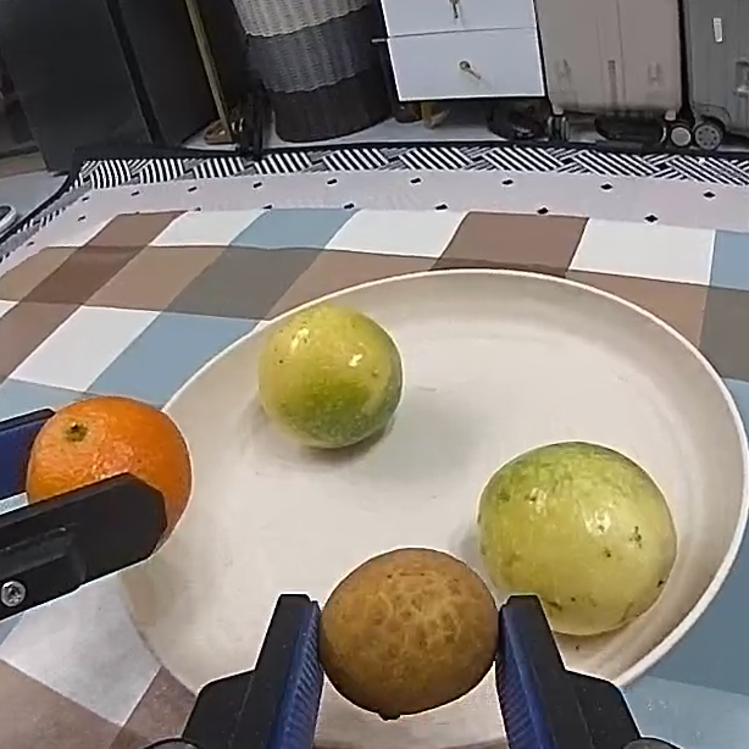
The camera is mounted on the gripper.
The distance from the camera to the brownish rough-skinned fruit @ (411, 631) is 11cm.
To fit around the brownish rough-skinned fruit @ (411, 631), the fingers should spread 3cm.
